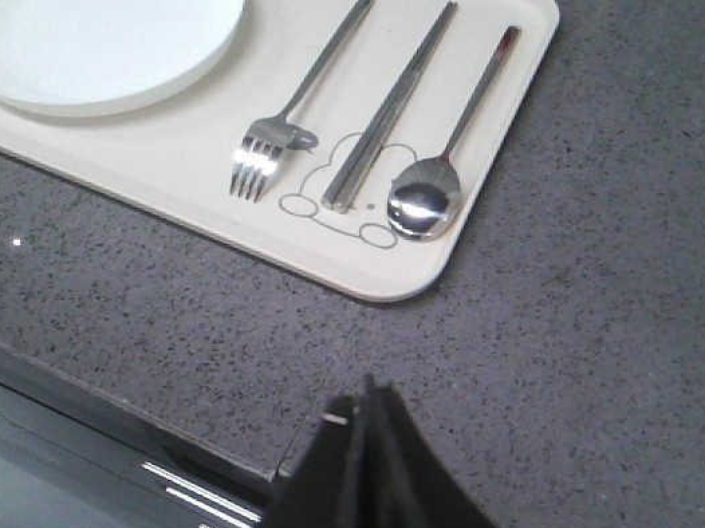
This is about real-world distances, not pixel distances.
Point (444, 345) lies at a distance from point (271, 145) of about 15 cm.
The range from the camera to point (184, 457) is 30 cm.
As the crow flies, point (184, 457) to point (599, 327) is 20 cm.
Point (271, 145) is at a depth of 38 cm.
